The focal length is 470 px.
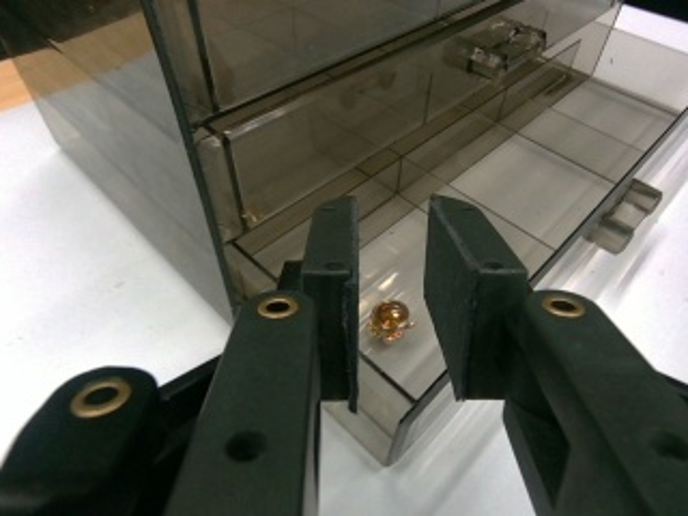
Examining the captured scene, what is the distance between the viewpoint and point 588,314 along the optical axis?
0.067 metres

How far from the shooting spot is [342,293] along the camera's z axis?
2.85 inches

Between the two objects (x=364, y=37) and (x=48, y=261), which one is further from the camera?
(x=48, y=261)

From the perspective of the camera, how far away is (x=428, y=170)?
0.186m

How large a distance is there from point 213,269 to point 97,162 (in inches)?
2.68

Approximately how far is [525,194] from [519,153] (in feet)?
0.090

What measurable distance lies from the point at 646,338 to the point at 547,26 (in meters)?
0.124

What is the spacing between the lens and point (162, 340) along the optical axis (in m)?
0.145

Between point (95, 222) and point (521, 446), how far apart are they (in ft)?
0.550

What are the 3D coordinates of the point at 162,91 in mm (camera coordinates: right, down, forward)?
(-33, -31, 87)

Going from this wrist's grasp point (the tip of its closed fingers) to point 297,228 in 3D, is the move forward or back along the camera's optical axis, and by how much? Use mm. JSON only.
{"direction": "forward", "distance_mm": 34}

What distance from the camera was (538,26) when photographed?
177 mm

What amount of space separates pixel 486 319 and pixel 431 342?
0.070 metres

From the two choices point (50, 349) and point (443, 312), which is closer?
point (443, 312)

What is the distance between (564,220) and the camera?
0.179 meters

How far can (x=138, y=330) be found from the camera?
0.148m

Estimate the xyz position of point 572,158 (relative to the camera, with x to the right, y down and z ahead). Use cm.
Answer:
(10.1, -4.4, 20.3)

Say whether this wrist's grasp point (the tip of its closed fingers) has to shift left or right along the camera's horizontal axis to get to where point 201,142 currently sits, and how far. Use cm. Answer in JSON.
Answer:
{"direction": "left", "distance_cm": 4.3}

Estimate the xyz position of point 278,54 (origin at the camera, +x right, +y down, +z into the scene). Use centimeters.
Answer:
(-1.4, -4.3, 10.0)

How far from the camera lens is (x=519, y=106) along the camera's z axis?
21.1 centimetres

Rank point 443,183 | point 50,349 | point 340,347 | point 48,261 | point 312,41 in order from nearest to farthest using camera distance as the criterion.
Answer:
point 340,347, point 312,41, point 50,349, point 48,261, point 443,183

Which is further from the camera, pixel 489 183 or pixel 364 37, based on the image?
pixel 489 183

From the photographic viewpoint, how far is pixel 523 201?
18.5 centimetres

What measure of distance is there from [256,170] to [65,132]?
0.107 meters

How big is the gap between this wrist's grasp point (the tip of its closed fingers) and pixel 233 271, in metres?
0.044

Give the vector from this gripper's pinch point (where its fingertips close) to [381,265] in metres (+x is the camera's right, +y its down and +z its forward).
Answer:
(0.000, 0.001, 0.052)

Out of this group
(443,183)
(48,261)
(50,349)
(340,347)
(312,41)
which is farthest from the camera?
(443,183)
